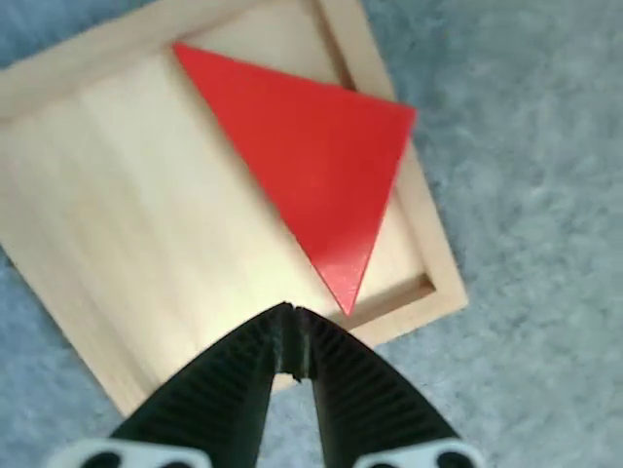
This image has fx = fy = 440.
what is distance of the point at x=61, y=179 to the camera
13.0 centimetres
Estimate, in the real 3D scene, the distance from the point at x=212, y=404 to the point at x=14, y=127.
10.1 centimetres
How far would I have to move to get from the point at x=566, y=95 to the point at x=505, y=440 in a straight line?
13.3 centimetres
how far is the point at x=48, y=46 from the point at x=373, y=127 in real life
9.3 centimetres
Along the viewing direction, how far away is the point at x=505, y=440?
17.8 centimetres
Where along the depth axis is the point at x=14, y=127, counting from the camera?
12.6 centimetres
